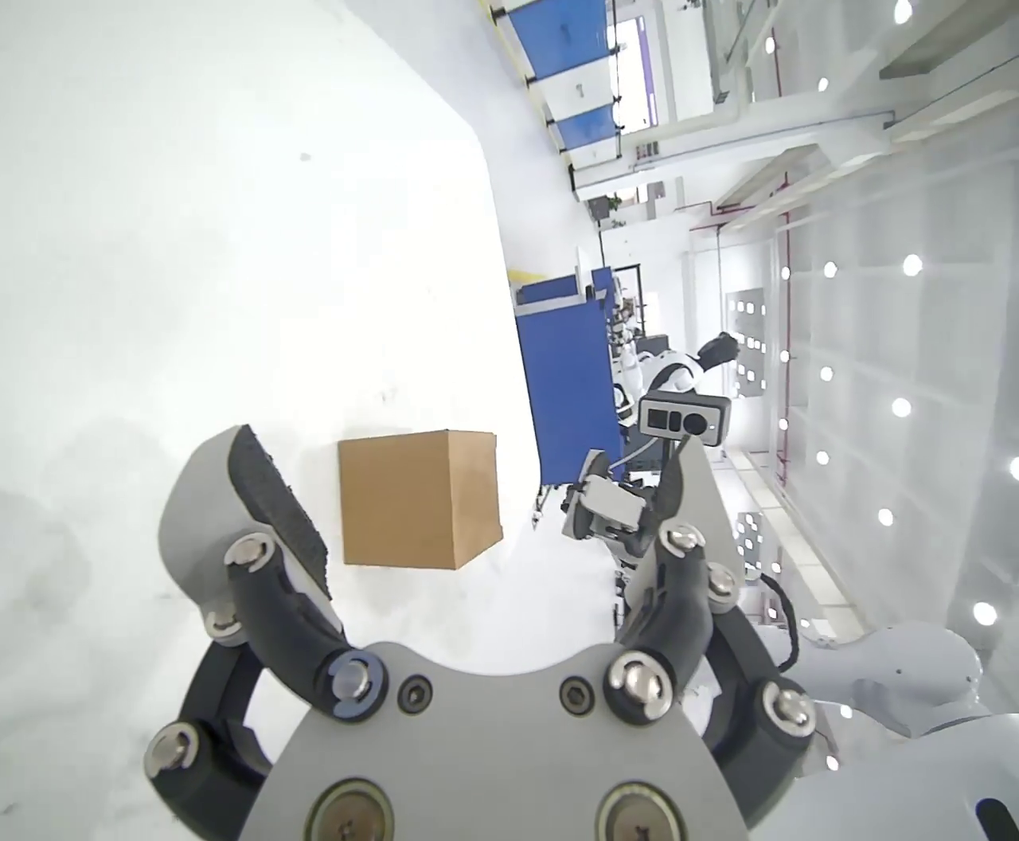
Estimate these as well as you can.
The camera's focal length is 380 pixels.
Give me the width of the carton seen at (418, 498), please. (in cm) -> 10.2 centimeters.
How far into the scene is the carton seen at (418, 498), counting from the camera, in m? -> 0.226 meters.
